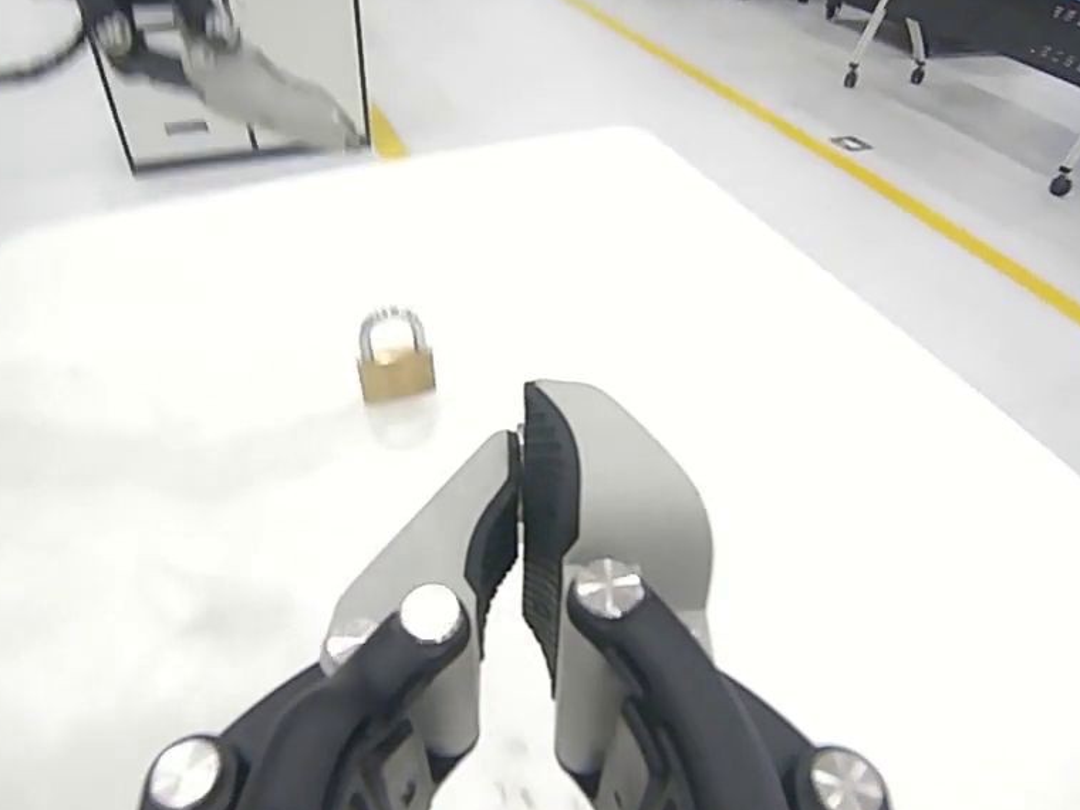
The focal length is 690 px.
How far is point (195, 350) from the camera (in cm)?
45.1
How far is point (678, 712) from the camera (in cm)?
7.3
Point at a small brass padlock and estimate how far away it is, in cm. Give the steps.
Location: (395, 358)
Endpoints: (357, 359), (430, 347)
Span in pixels = sqrt((430 - 357)^2 + (359 - 347)^2) = 74 px
True span: about 4.2 cm
Depth = focal length * true span / span in pixels = 690 * 4.2 / 74 = 39.2 cm
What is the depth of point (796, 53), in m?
3.27
